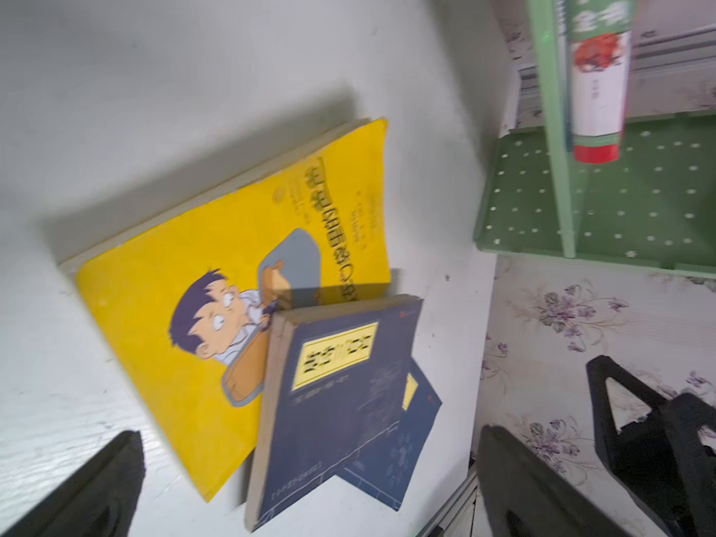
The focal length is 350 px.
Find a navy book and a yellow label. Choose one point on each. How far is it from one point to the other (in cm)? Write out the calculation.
Navy book: pixel (380, 472), depth ≈ 34.8 cm
Yellow label: pixel (332, 352), depth ≈ 23.6 cm
Gap across the image ≈ 15.4 cm
Depth gap = 34.8 - 23.6 = 11.2 cm
Total distance = √(gap across the image² + depth gap²) = √(15.4² + 11.2²) = 19.0 cm
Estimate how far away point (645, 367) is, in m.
0.57
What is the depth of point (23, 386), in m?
0.14
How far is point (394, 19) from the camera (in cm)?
30.3
